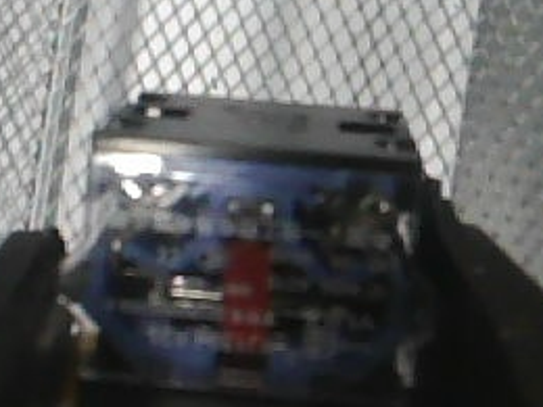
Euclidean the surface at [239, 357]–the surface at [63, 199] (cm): 16.8
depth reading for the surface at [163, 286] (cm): 10.7
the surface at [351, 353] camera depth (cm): 10.7
